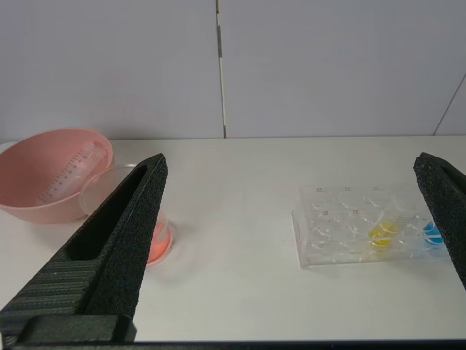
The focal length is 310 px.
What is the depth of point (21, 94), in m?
0.47
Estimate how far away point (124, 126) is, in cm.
53.0
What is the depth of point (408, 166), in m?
0.54
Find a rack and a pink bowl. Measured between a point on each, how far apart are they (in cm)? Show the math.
Rack: pixel (329, 234), depth: about 38.8 cm
Pink bowl: pixel (19, 194), depth: about 41.6 cm
Offset across the image: about 41.2 cm
Depth offset = 41.6 - 38.8 = 2.8 cm
Straight-line distance = sqrt(offset across the image^2 + depth offset^2) = sqrt(41.2^2 + 2.8^2) = 41.3 cm
